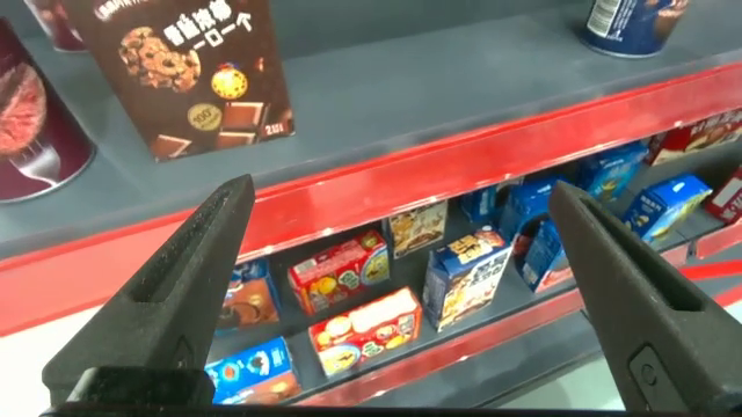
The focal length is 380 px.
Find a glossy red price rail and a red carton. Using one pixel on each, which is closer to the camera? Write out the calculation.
Glossy red price rail: pixel (320, 204), depth ≈ 25.6 cm
Red carton: pixel (346, 268), depth ≈ 59.6 cm
Compare the depths: 25.6 < 59.6
Answer: glossy red price rail
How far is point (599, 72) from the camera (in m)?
0.316
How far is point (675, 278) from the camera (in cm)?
8.5
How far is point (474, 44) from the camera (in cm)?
35.3
